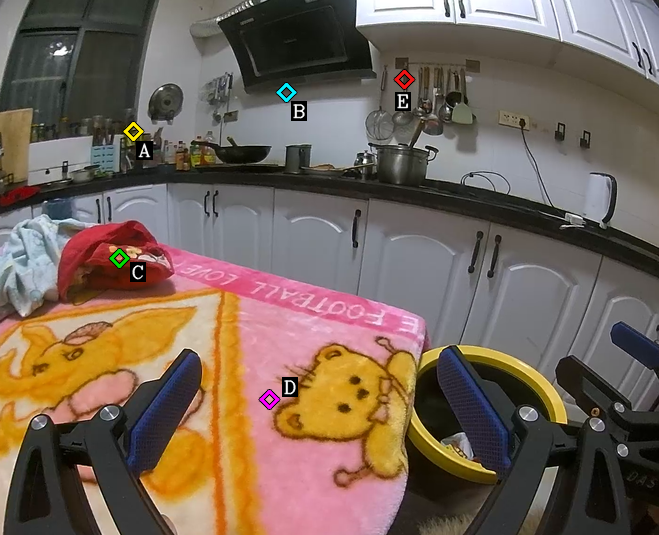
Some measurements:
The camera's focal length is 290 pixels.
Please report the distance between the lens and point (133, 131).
~1515 mm
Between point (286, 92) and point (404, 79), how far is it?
~748 mm
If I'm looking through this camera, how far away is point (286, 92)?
~1549 mm
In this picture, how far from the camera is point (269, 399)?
~255 mm
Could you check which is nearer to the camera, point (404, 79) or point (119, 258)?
Point (119, 258)
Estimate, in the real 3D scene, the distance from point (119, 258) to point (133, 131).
~1807 mm
